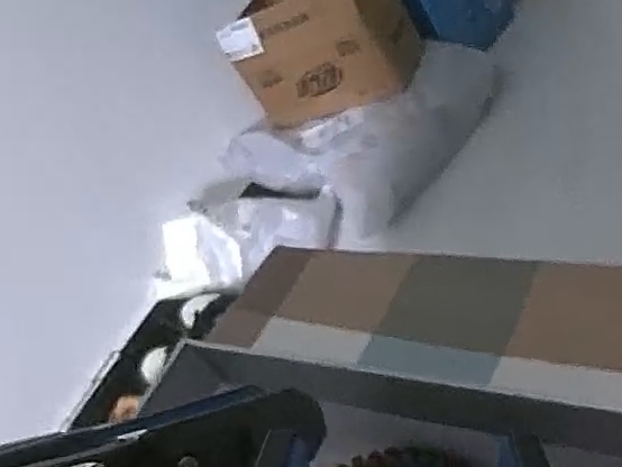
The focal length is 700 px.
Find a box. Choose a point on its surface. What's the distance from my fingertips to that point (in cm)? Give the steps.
Where the fingertips would meet: at (411, 464), depth ≈ 12.9 cm
Box: at (328, 38), depth ≈ 101.6 cm
Ahead = object depth - fingertip depth = 101.6 - 12.9 = 88.7 cm
Right of the fingertips ≈ -12.0 cm
Down from the fingertips ≈ -39.7 cm
Distance = sqrt(ahead^2 + right^2 + down^2) = sqrt(88.7^2 + (-12.0)^2 + (-39.7)^2) = 97.9 cm
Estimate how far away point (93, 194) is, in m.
0.996
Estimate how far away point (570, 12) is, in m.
1.283
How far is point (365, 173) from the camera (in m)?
1.023
